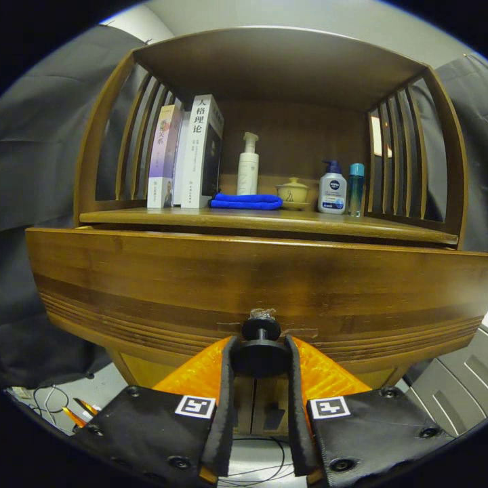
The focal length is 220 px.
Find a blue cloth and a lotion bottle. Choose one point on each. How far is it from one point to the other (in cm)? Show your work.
Blue cloth: pixel (259, 202), depth ~ 41.1 cm
Lotion bottle: pixel (248, 161), depth ~ 43.9 cm
Difference across the image ~ 11.8 cm
Depth difference = 43.9 - 41.1 = 2.8 cm
Distance = sqrt(difference across the image**2 + depth difference**2) = sqrt(11.8**2 + 2.8**2) = 12.1 cm
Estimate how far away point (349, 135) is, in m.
0.510
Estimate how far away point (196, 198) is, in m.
0.370
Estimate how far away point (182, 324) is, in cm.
16.2
